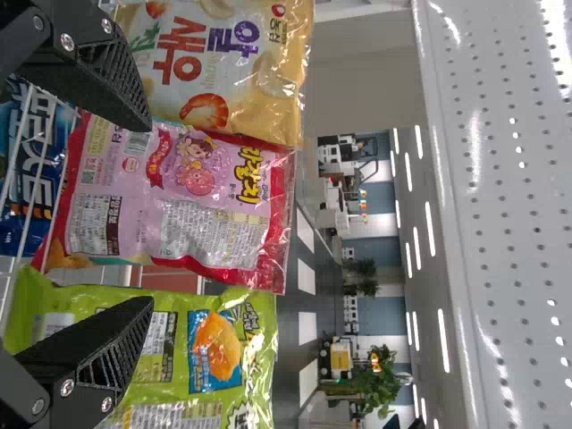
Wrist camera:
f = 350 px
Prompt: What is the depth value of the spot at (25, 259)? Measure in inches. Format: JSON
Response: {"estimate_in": 13.5}

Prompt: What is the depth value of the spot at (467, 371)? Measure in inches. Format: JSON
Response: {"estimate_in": 11.6}

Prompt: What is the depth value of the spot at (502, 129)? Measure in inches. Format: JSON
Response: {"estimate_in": 13.7}

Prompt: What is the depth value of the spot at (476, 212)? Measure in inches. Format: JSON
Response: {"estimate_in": 13.0}

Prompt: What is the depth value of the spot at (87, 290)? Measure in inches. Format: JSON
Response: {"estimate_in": 11.4}

